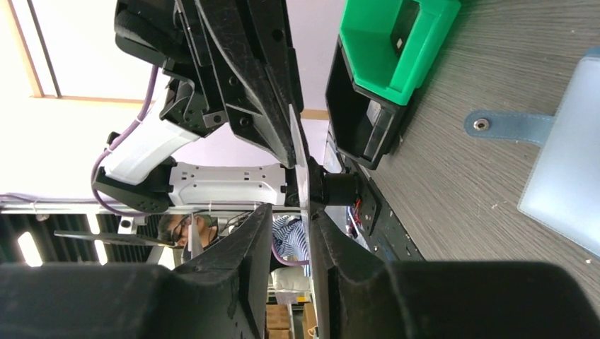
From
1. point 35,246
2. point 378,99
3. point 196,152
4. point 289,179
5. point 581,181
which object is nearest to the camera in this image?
point 581,181

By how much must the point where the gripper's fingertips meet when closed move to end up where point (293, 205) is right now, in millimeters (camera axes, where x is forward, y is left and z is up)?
(389, 1, -39)

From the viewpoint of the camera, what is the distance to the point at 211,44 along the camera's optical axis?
0.635ft

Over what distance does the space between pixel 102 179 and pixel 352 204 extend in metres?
0.416

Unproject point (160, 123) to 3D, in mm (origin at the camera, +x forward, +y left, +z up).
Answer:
(357, 159, 58)

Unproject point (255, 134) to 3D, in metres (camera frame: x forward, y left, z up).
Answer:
(0.212, 0.028, 0.027)

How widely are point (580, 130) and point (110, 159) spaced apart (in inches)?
19.34

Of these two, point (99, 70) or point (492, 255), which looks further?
point (99, 70)

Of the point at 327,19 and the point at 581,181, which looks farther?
the point at 327,19

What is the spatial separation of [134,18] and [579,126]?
1.007 ft

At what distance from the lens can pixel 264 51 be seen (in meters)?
0.181

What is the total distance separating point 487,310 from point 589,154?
0.612 ft

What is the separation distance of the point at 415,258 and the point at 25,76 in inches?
33.55

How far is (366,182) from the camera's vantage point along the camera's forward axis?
54.8cm

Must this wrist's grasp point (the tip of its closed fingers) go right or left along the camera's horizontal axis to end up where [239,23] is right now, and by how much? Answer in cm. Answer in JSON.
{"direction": "left", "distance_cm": 3.1}

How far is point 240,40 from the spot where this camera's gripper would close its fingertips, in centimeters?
10.6

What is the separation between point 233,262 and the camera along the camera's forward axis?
0.254 feet

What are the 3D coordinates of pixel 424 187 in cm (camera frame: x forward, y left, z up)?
(36.7, -15.4, -1.7)

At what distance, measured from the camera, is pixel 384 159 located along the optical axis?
48.7 centimetres

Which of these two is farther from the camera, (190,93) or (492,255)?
(190,93)

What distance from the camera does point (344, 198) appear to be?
0.562m

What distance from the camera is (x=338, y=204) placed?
1.862 feet

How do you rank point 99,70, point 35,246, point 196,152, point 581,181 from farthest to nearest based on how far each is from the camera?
point 35,246, point 196,152, point 99,70, point 581,181

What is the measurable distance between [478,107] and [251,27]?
0.218 m

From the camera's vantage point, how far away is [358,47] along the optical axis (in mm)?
425

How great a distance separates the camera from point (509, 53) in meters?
0.246

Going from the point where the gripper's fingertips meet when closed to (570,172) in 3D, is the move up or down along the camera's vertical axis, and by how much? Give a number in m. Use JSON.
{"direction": "up", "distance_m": 0.018}
